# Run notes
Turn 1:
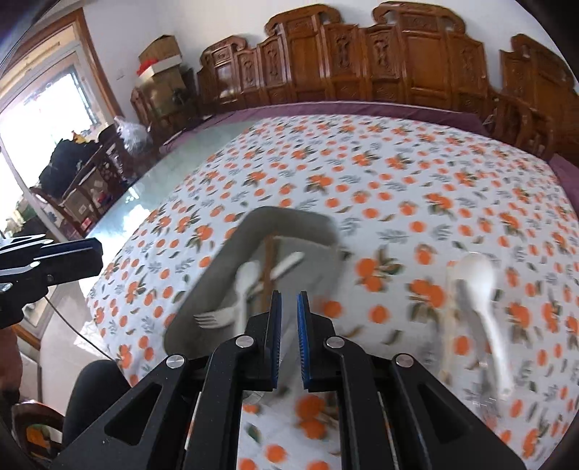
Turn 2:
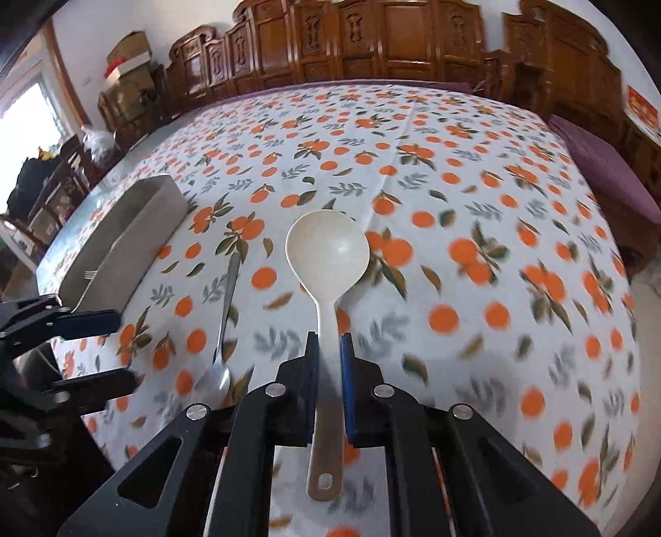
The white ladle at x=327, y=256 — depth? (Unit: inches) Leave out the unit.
6.6
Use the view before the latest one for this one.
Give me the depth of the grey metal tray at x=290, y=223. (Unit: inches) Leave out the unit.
11.1
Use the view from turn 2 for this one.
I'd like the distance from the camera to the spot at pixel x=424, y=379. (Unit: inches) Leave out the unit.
5.4
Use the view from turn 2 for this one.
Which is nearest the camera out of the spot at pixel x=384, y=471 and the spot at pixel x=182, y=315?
spot at pixel x=384, y=471
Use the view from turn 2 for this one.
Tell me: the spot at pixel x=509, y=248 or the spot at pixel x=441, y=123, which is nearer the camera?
spot at pixel x=509, y=248
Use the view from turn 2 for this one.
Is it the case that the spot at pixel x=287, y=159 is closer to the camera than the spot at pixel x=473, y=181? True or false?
False.
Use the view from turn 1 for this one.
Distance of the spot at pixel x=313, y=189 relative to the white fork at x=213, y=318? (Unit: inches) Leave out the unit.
10.1
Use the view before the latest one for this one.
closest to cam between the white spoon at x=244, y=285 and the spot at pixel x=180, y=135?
white spoon at x=244, y=285
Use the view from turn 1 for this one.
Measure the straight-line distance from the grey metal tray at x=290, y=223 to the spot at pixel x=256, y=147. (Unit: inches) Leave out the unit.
14.6
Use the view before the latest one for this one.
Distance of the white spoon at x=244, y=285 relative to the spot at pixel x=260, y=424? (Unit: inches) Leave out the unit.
6.3
